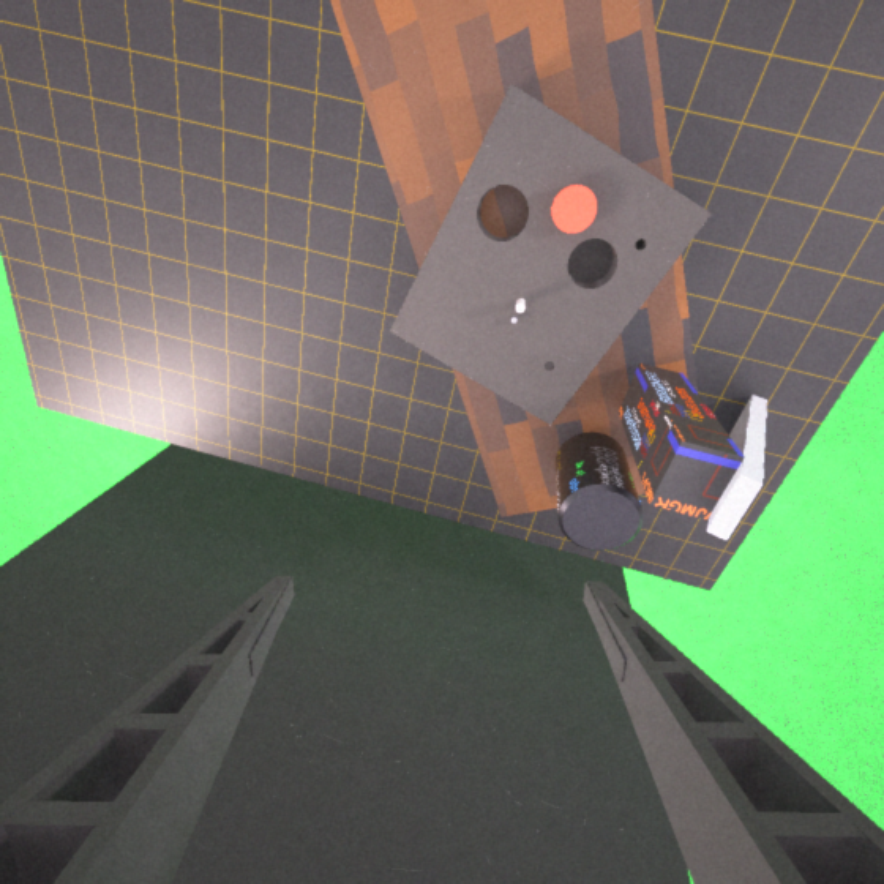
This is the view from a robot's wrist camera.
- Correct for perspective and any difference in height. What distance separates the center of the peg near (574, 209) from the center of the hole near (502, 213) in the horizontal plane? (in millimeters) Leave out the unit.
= 57
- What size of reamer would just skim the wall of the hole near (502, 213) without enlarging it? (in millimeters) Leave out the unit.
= 43
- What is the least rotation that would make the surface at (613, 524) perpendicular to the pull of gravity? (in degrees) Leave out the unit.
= 0
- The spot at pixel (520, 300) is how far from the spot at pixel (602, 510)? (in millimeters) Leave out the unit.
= 199
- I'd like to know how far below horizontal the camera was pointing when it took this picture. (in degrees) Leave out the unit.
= 60
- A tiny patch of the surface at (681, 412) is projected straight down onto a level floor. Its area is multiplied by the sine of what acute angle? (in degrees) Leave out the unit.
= 0
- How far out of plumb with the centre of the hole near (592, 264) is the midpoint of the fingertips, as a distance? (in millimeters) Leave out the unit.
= 76
